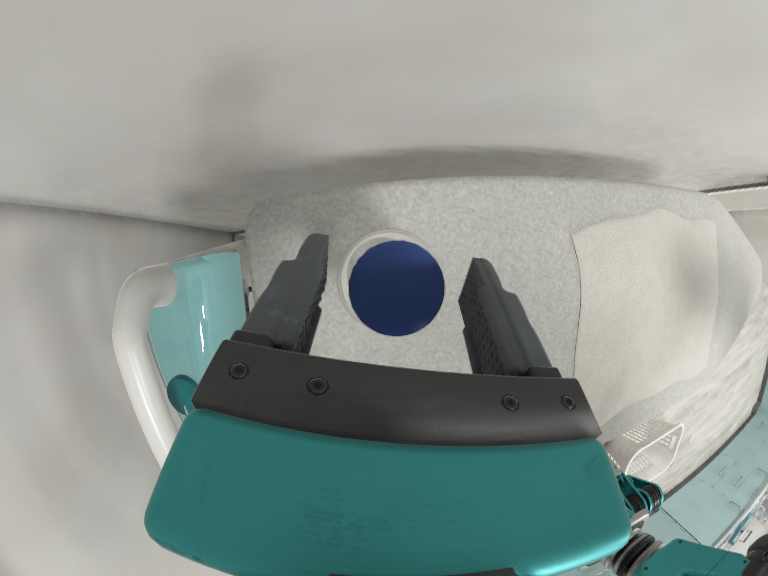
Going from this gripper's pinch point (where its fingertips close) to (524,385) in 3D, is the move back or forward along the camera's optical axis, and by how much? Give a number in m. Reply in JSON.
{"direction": "back", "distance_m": 0.086}

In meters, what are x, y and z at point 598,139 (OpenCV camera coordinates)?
(0.333, -0.231, 0.351)

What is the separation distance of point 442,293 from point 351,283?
44mm

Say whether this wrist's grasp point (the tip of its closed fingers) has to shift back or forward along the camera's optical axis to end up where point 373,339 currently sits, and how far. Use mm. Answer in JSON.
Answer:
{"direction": "forward", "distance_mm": 140}

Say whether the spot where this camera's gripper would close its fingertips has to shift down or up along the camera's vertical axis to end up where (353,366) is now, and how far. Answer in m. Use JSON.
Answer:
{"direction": "down", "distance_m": 0.027}

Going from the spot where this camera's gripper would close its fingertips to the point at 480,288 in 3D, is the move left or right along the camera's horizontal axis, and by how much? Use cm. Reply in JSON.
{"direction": "right", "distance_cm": 3.4}

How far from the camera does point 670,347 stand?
0.320 meters

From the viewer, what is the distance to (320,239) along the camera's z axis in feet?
0.451

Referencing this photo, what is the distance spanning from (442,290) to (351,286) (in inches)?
1.74

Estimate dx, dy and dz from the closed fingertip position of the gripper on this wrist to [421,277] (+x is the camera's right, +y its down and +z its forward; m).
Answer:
(0.011, 0.004, -0.007)

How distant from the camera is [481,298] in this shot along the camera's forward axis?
121mm

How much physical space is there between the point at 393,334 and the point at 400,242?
0.045 meters

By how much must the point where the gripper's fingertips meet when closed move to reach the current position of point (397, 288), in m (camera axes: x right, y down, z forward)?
(0.000, 0.010, -0.007)

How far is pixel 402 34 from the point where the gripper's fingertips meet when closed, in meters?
0.163

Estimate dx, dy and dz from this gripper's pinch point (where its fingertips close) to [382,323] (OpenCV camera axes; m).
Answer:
(-0.008, 0.027, -0.006)

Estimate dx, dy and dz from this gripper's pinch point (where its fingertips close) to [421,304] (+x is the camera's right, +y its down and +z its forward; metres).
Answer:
(0.011, 0.017, -0.006)

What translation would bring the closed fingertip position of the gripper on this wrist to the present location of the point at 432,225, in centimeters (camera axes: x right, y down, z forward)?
(3.9, -5.0, 13.1)

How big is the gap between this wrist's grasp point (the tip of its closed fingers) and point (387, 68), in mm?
174

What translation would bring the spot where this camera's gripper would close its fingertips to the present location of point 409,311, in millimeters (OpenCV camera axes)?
(5, 21, -6)

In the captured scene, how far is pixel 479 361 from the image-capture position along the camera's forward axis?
0.118 m
